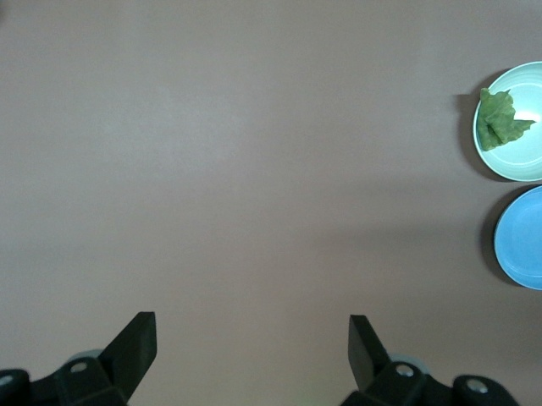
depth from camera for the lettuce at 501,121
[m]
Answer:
Approx. 0.557 metres.
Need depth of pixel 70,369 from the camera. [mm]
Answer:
Approx. 107 millimetres.
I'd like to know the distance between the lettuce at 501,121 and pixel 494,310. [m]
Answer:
Approx. 0.357 metres.
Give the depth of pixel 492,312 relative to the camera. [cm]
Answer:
Approx. 63.0 centimetres.
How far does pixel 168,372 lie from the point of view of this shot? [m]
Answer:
Approx. 0.667 metres.
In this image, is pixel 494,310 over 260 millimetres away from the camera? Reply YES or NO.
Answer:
YES.
